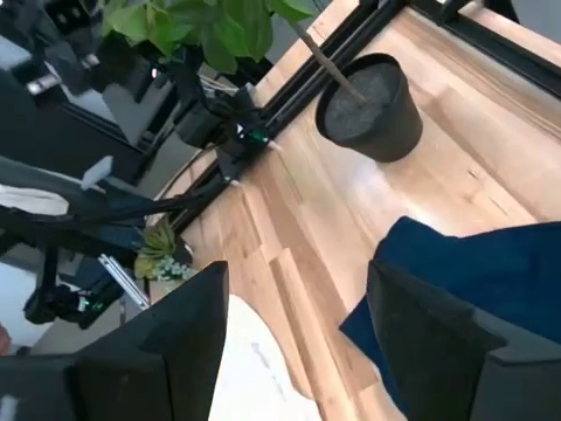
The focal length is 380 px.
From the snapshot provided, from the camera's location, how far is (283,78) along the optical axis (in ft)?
2.467

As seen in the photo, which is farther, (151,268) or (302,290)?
(151,268)

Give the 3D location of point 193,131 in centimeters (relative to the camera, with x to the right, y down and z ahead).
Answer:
(-15.1, -13.6, 65.0)

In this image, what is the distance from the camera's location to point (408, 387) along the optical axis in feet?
0.273

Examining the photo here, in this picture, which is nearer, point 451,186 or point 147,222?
point 451,186

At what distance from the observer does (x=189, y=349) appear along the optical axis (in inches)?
2.71

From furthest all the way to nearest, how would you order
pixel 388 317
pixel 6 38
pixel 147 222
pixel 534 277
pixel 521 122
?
pixel 6 38 > pixel 147 222 > pixel 521 122 > pixel 534 277 > pixel 388 317

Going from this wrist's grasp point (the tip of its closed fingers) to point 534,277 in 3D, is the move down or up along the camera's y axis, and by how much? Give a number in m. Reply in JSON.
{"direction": "down", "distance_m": 0.042}

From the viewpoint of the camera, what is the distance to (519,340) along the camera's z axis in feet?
0.204

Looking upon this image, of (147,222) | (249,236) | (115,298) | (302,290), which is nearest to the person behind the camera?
(302,290)

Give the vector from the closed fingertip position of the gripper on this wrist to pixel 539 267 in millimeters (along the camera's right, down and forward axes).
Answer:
(229, 33, 240)

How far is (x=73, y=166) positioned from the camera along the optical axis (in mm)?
3003

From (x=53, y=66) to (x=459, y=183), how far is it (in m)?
0.484

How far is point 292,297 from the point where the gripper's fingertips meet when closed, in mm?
438

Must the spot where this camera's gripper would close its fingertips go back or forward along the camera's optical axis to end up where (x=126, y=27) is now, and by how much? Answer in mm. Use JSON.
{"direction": "forward", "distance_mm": 195}

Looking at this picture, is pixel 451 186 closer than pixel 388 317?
No

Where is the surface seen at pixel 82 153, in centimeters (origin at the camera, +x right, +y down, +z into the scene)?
(-164.0, -46.9, 306.2)

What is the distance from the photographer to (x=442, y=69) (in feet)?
1.668

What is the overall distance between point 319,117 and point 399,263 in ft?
0.696

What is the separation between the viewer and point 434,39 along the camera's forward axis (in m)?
0.537

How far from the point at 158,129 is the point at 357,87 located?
747 millimetres

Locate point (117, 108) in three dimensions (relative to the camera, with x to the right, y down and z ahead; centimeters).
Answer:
(-54.9, -34.4, 125.2)

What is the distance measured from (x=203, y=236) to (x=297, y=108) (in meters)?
0.303

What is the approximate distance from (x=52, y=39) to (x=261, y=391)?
1.702 feet

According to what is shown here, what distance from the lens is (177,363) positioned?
2.45 inches

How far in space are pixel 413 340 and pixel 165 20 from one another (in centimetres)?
30.2

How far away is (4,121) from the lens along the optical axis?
2.730 metres
